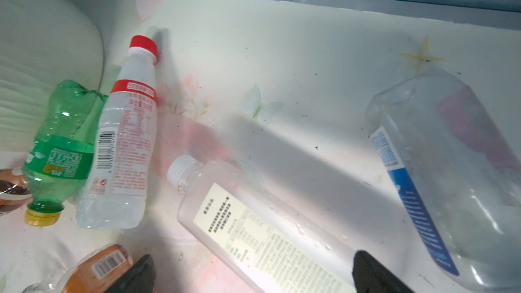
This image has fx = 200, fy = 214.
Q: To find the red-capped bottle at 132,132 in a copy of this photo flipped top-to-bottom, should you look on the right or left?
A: Left.
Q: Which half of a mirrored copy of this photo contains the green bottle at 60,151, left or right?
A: Right.
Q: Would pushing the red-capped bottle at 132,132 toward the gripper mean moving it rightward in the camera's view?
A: Yes.
